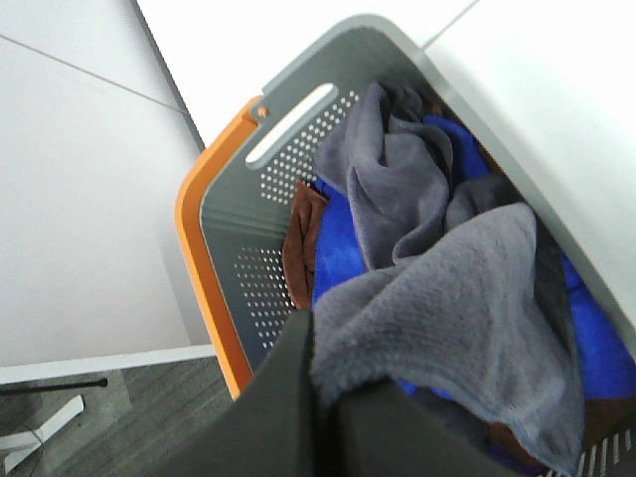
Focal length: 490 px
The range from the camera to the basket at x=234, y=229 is 0.51 m.
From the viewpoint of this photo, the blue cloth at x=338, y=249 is 0.50 m away.
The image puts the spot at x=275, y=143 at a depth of 0.48 m.
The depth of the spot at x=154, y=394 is 1.82 m.
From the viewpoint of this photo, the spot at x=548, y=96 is 0.48 m away.
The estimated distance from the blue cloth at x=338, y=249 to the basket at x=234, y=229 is 0.11 m.
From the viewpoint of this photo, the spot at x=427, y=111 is 0.47 m away.
